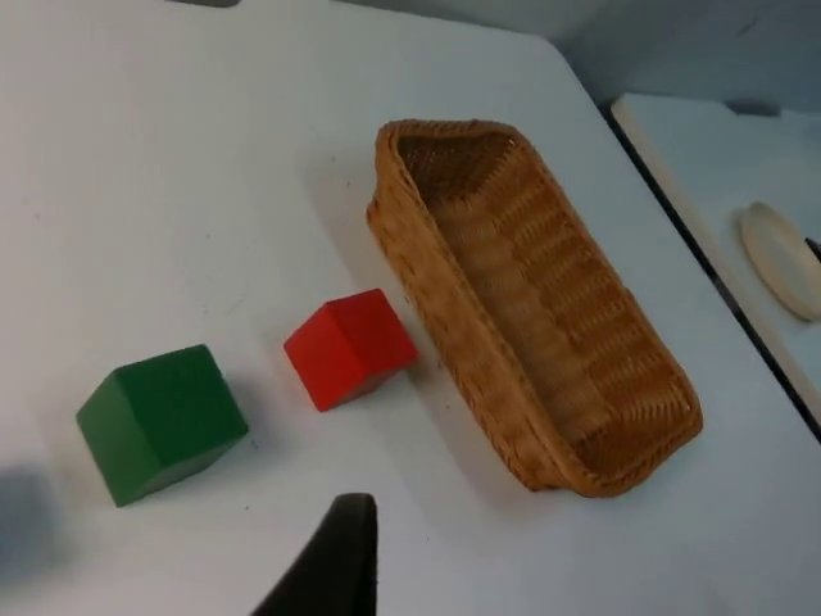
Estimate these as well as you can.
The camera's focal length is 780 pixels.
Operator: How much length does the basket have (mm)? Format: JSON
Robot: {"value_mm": 301}
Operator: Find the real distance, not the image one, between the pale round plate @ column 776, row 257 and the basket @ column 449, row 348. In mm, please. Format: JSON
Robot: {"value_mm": 783}
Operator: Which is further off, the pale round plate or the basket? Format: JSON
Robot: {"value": "pale round plate"}
